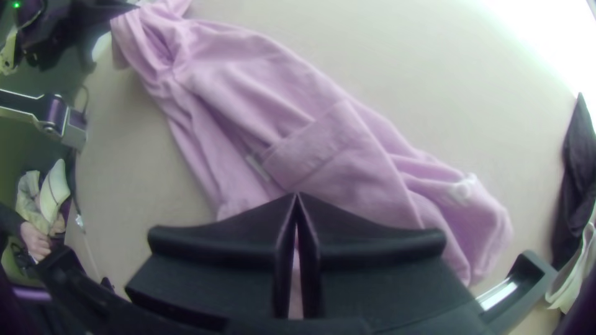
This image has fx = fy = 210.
Q: What depth would a depth sensor at the camera report for the t-shirt at <248, 80>? Round it. Tell me briefly.
A: The camera is 17 centimetres from the t-shirt at <248, 80>.
Q: Depth to the spot at pixel <195, 168>, please. Round it. Tell me briefly.
A: I'd estimate 17 centimetres.
Q: Work out how far the spot at pixel <133, 144> is from the camera's viewpoint. Round it. Tell me briefly.
A: Roughly 22 centimetres from the viewpoint.
